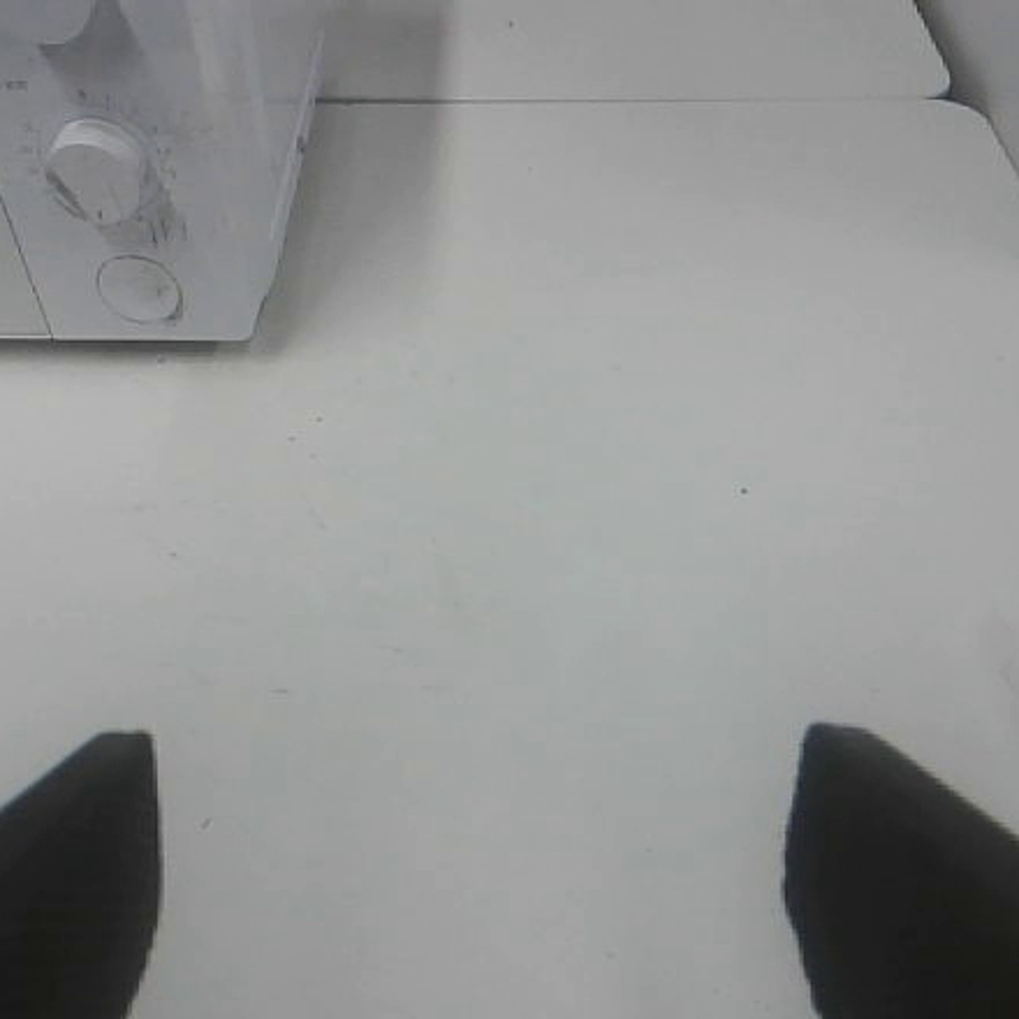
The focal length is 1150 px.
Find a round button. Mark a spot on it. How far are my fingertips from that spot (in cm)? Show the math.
Where the fingertips would meet: pixel (472, 811), depth ≈ 12.0 cm
Round button: pixel (142, 288), depth ≈ 51.2 cm
Forward = object depth − fingertip depth = 51.2 − 12.0 = 39.2 cm
Right of the fingertips ≈ -14.5 cm
Down from the fingertips ≈ -13.0 cm
Total distance = √(forward² + right² + down²) = √(39.2² + (-14.5)² + (-13.0)²) = 43.8 cm
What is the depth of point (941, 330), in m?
0.560
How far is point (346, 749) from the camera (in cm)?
41.0
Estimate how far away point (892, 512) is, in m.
0.481
